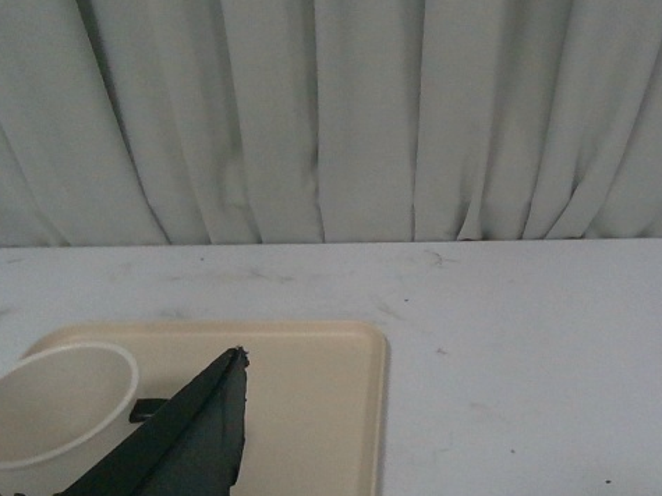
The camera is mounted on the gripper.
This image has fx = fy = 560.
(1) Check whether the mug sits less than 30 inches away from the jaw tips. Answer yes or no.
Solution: Yes
